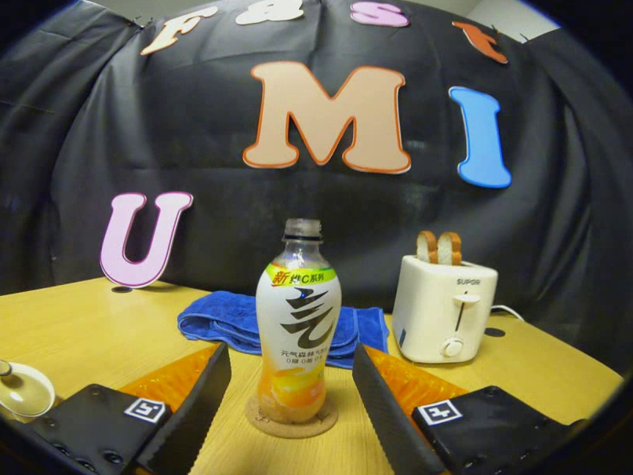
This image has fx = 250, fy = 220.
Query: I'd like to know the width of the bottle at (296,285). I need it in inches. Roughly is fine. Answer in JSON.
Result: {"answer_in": 2}
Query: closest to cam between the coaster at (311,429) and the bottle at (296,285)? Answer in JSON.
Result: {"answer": "bottle"}
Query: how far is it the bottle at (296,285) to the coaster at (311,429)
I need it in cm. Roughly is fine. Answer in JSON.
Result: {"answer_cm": 18}
